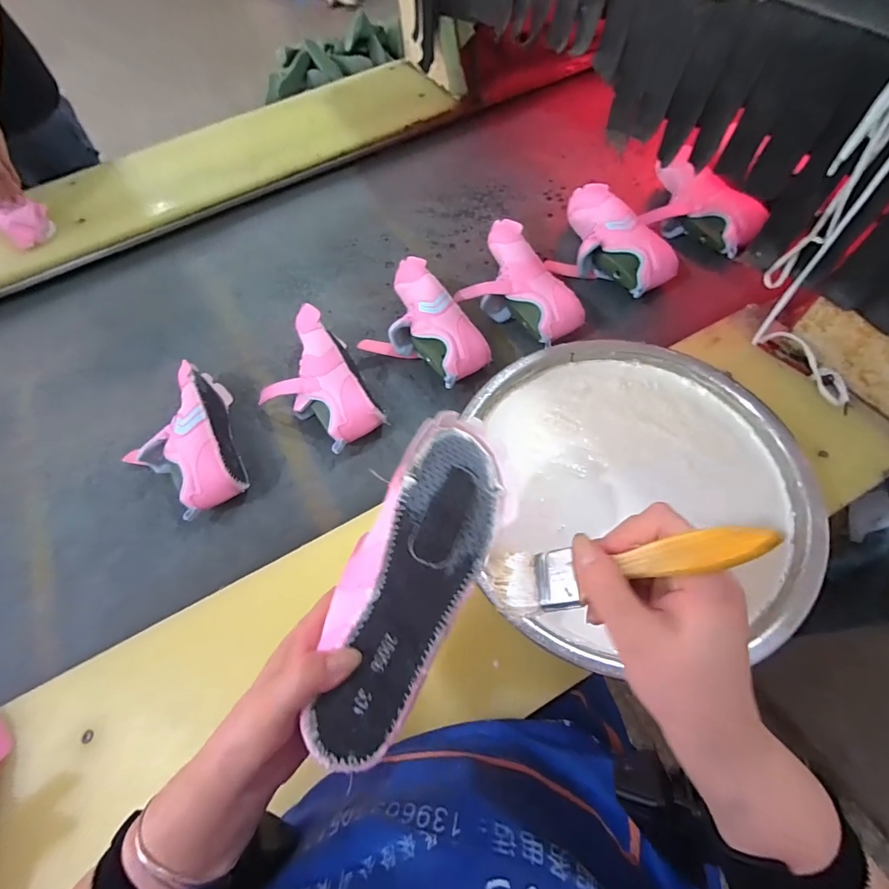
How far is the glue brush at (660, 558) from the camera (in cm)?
24.0
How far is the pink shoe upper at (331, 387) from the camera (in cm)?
62.9
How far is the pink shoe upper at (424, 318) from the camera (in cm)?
66.3
